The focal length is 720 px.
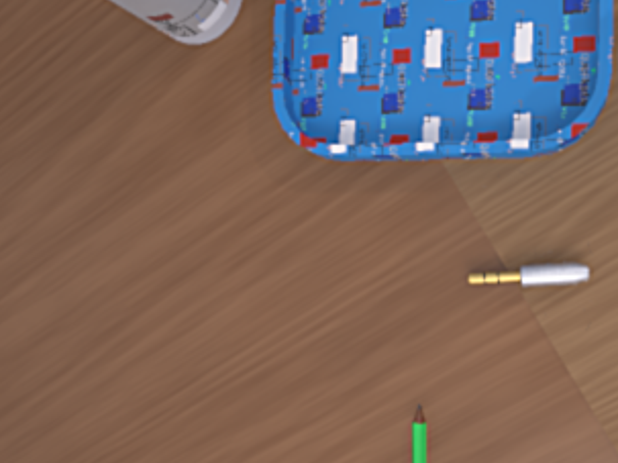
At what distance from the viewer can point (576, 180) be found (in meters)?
0.40

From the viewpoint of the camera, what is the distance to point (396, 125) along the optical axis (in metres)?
0.43

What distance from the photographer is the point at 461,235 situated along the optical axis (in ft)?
1.37

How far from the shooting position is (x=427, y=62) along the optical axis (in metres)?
0.43

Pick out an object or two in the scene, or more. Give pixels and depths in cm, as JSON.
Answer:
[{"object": "plug", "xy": [537, 276], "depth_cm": 38.7}, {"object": "tray", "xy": [443, 19], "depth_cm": 42.5}]

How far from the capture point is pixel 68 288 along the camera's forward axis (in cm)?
51.3

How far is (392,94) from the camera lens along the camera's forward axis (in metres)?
0.43

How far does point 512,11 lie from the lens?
0.41m
